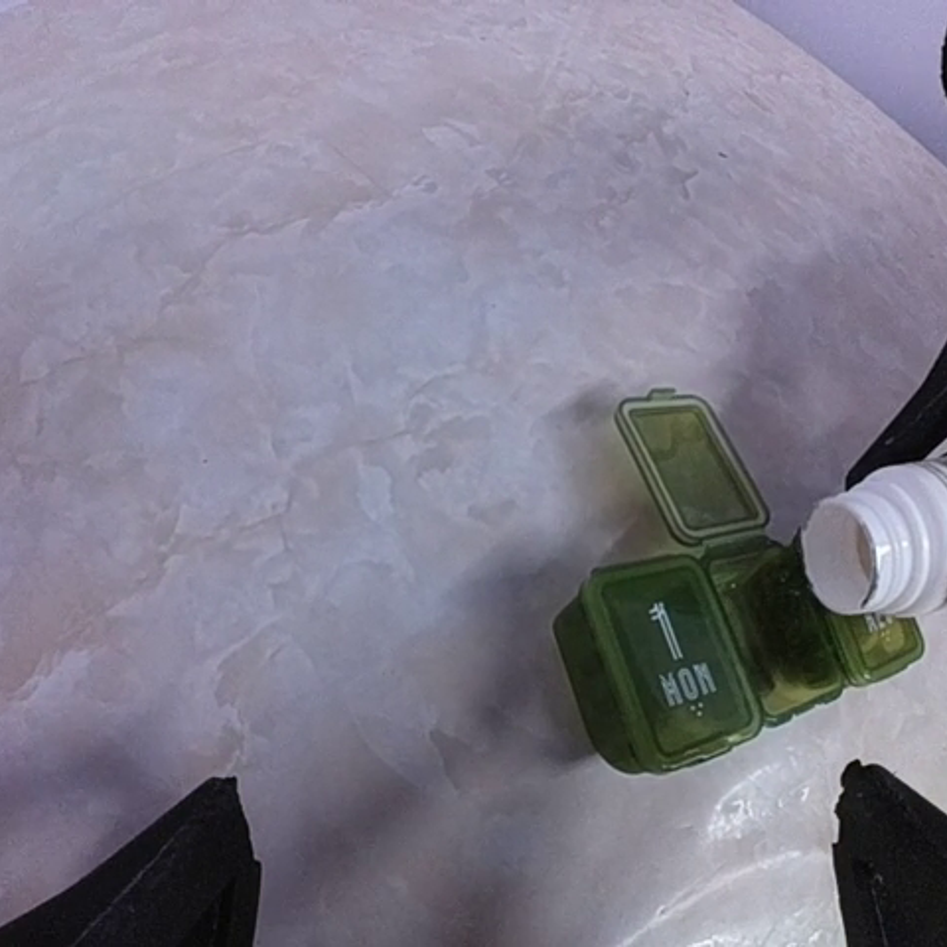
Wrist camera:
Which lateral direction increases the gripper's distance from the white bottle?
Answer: left
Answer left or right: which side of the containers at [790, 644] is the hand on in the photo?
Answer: left
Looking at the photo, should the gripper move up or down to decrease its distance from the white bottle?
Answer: up
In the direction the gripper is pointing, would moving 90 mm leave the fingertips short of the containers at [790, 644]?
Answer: no
